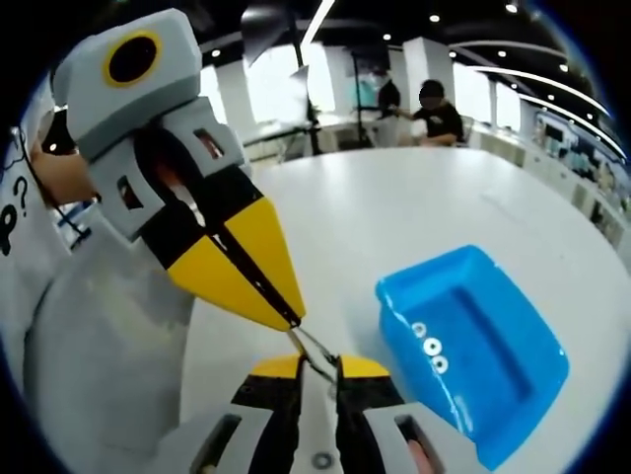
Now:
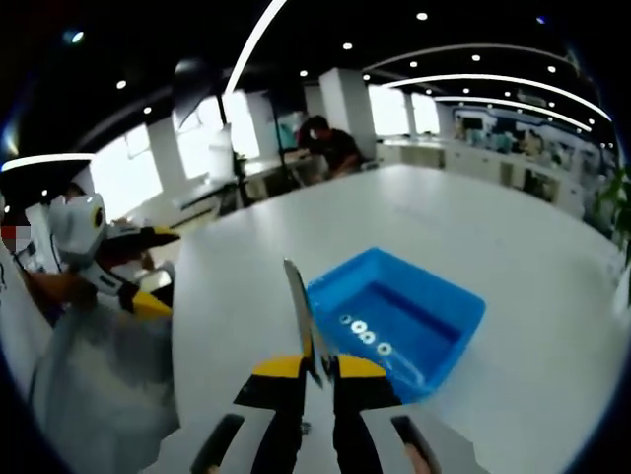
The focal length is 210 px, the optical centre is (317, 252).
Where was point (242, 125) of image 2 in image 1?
[318, 77]
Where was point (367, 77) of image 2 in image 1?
[453, 55]
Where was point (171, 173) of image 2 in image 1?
[237, 113]
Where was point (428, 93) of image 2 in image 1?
[513, 87]
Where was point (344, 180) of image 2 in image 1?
[429, 150]
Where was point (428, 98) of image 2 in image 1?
[513, 92]
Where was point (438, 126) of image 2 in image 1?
[519, 124]
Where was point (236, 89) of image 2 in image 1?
[314, 40]
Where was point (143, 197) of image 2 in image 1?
hidden
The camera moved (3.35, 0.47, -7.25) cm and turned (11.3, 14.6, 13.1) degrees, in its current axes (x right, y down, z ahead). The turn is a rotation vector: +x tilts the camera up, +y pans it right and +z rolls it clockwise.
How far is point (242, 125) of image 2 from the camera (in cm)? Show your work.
Match in image 1: (318, 77)
Lens distortion: too large to triangulate
Depth by eye ≈ 340.3 cm
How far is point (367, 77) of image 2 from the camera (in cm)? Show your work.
Match in image 1: (453, 55)
Lens distortion: too large to triangulate
Depth by eye ≈ 333.9 cm
